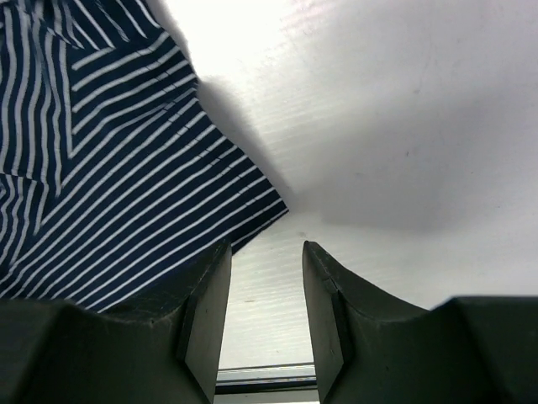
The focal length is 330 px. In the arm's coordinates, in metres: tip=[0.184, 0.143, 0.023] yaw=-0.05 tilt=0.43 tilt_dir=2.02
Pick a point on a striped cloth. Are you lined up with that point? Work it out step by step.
Striped cloth: at (122, 181)
Going straight down, the gripper lands at: (267, 225)
Offset right in the image ~ -0.075 m
Offset up in the image ~ 0.015 m
Image right, in the arm's axes = (cos(yaw), sin(yaw)) = (cos(-0.05), sin(-0.05)) = (0.999, -0.050)
Image up, in the arm's axes = (-sin(yaw), cos(yaw)) = (0.050, 0.999)
Move = offset right * image right + offset up * image up = -0.075 * (0.999, -0.050) + 0.015 * (0.050, 0.999) = (-0.074, 0.019) m
Goal = tip + move = (0.184, 0.143) + (-0.074, 0.019) = (0.110, 0.162) m
Length of the move = sqrt((-0.074)**2 + 0.019**2) = 0.076 m
Lined up (within 0.02 m)? 0.076 >= 0.02, so no
